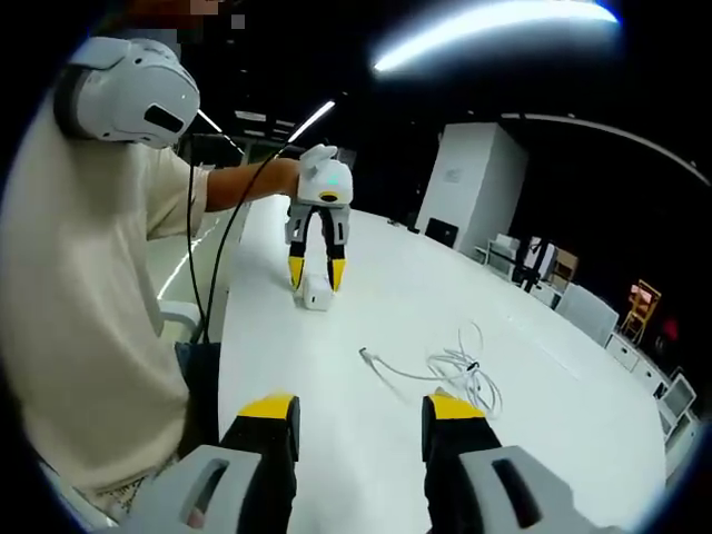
For this image, determine the depth of the spot at x=439, y=431. In cm, please. Leave out the unit.
Answer:
7.2
When you look at this photo, can you tell me which of the two, the spot at x=196, y=418 or the spot at x=240, y=377, is positioned farther away from the camera that took it?
Answer:
spot at x=196, y=418
If I'm looking through this camera, how far away is the spot at x=544, y=310? In cm, please. Leave out the unit.
Answer:
74.6
I want to know how far the spot at x=429, y=356 is from the camera. In cm, please. Leave out the unit.
Answer:
28.6
Let me know the depth of the spot at x=175, y=316. In cm, please. Leave out the unit.
Answer:
41.6
distance camera the spot at x=272, y=325
In cm, please. Leave out the unit.
Answer:
25.5
Find the real distance, not the image one, between the spot at x=429, y=356 and the spot at x=175, y=316. In cm, please. Leave out the unit.
Answer:
53.2
